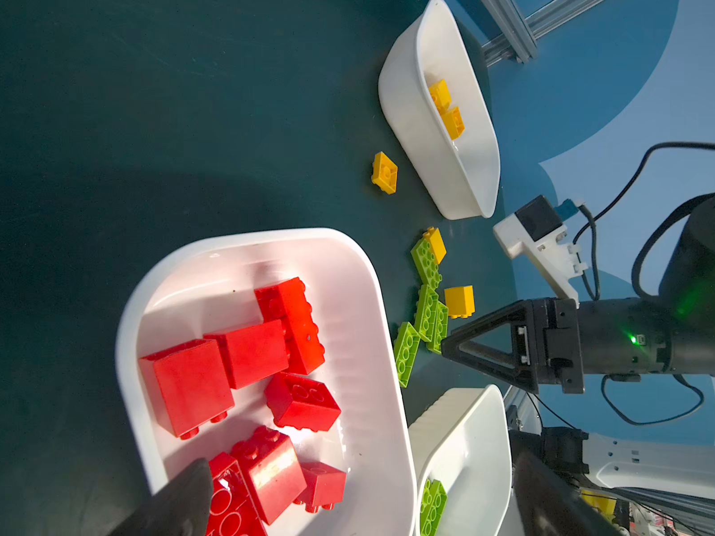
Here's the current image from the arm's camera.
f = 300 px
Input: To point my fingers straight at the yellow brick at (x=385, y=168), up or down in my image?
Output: Up.
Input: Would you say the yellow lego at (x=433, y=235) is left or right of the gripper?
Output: Right.
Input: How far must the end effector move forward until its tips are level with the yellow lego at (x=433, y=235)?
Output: 330 mm.
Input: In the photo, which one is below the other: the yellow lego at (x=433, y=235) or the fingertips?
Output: The fingertips.
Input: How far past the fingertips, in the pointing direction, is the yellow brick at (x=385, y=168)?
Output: 293 mm.
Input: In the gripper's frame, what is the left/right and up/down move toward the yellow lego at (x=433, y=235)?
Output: 97 mm to the right, 33 mm down.
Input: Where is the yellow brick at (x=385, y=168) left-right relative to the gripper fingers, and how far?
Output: 27 mm to the right.
